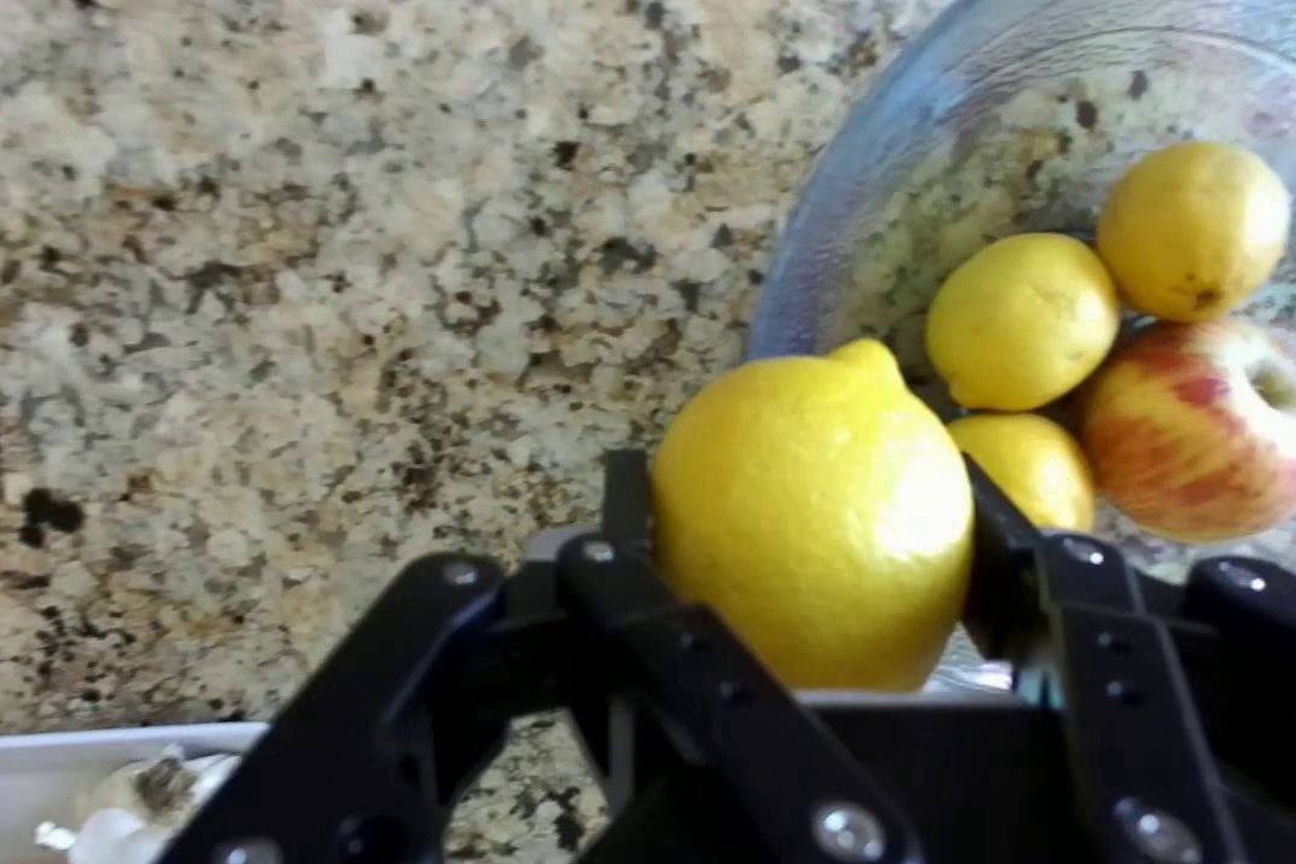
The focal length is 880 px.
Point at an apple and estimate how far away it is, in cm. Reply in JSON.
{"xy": [1209, 439], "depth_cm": 29.0}
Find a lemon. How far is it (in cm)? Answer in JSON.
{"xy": [1027, 454], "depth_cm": 30.3}
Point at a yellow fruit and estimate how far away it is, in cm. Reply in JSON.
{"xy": [1198, 205], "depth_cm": 28.4}
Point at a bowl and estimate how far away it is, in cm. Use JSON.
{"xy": [1038, 88], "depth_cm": 32.8}
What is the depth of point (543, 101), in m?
0.32
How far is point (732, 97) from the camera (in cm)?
32.4
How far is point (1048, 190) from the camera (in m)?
0.34
